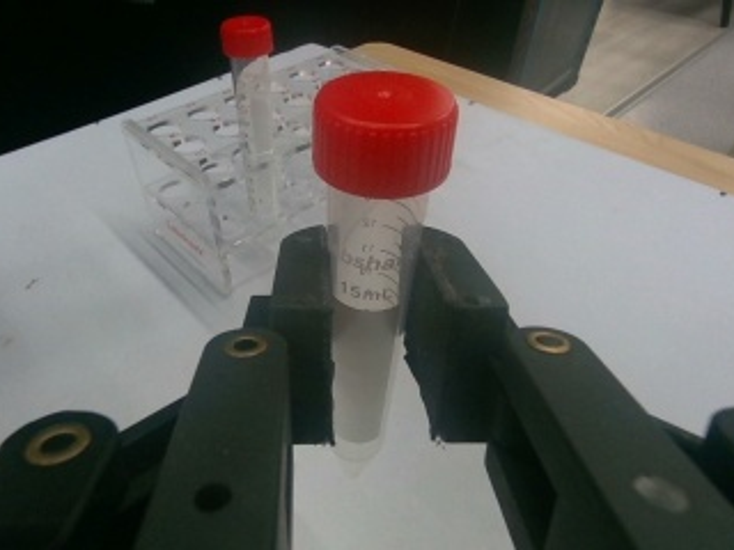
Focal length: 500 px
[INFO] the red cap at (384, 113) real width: 1.9 centimeters
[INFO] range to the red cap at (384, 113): 6.3 centimeters
